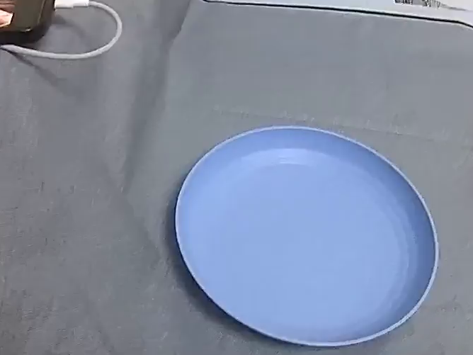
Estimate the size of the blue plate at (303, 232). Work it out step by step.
Physical span ≈ 20.1 cm
Opposite edges: (184, 182), (428, 291)
Span in pixels = √((428 - 184)² + (291 - 182)²) = 267 px
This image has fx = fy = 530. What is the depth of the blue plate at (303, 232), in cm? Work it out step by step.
Distance from the camera = focal length × physical span / span in pixels = 530 × 20.1 / 267 = 39.9 cm
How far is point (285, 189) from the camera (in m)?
0.425
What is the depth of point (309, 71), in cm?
53.1
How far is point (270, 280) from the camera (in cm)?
37.9
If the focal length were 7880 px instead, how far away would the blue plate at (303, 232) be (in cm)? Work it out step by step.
Distance from the camera = focal length × physical span / span in pixels = 7880 × 20.1 / 267 = 593.2 cm
